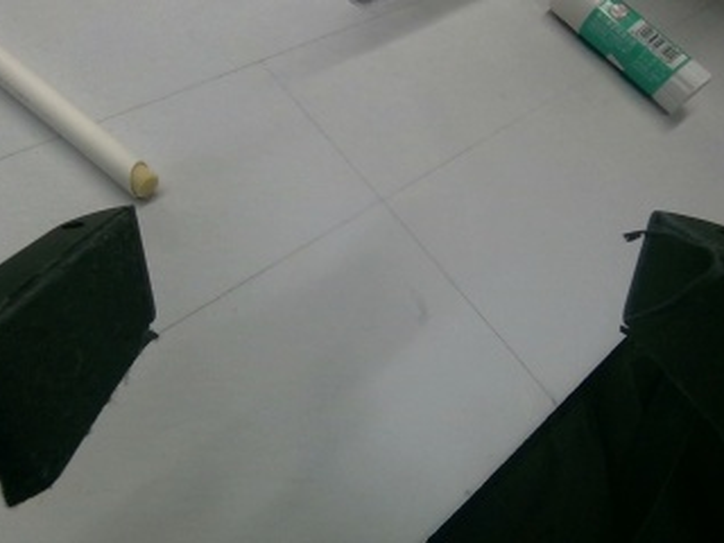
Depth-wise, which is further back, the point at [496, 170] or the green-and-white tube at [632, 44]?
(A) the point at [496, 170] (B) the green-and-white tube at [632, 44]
(B)
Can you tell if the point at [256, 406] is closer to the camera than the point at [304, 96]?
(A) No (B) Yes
(B)
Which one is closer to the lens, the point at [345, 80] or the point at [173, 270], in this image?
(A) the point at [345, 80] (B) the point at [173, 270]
(B)
